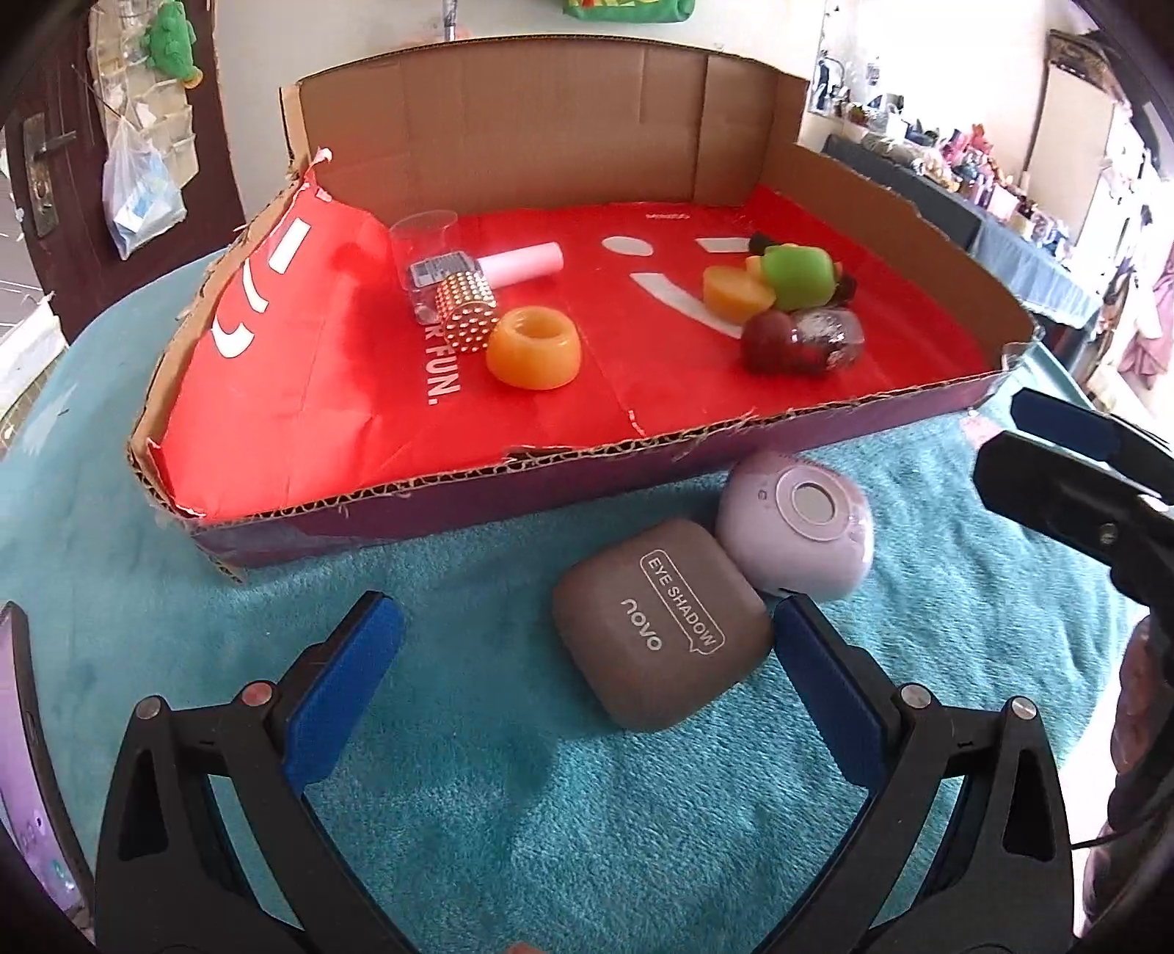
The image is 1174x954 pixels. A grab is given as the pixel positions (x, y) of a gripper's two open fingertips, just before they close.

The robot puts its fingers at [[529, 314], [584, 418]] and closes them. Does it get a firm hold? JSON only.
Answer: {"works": true}

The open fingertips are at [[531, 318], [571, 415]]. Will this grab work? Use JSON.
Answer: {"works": true}

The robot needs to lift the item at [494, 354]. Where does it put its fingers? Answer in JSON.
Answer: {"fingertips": [[460, 368], [608, 363]]}

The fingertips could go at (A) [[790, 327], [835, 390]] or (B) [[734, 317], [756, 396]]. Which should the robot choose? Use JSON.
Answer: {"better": "A", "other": "blocked"}

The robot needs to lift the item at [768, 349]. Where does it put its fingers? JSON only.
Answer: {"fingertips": [[721, 349], [861, 365]]}

